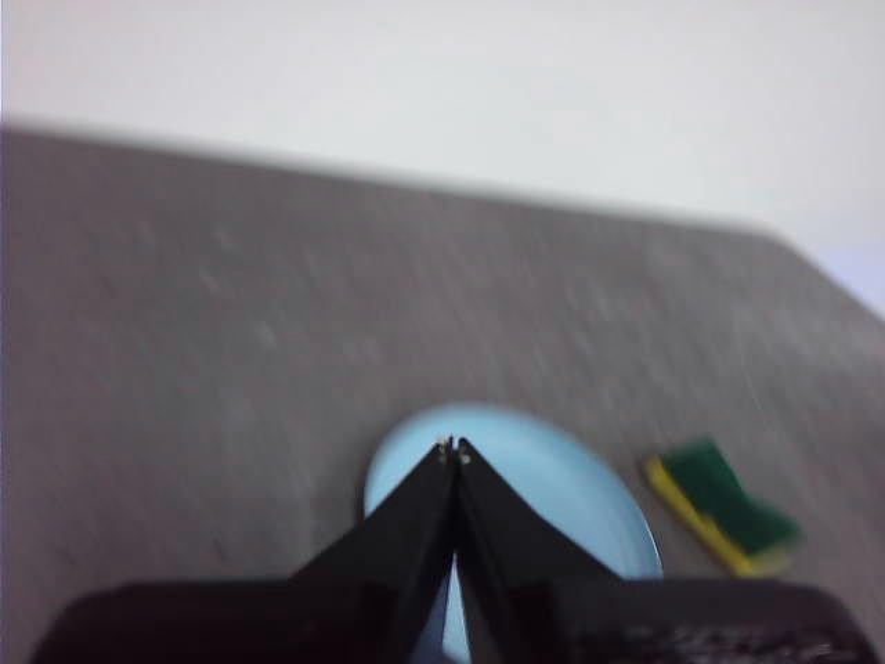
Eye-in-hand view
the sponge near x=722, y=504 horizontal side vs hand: right
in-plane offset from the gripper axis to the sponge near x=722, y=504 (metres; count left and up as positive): [-0.207, -0.221]
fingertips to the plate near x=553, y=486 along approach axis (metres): 0.279
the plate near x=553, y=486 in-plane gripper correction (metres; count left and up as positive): [-0.074, -0.196]
